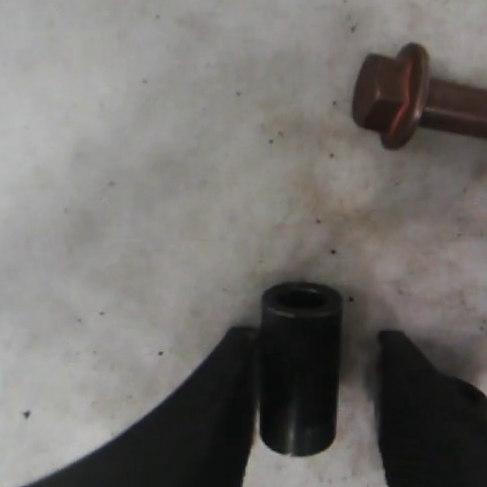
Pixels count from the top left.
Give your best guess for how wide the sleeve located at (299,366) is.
Around 17 mm across.
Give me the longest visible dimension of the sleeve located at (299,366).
Somewhere around 37 mm.
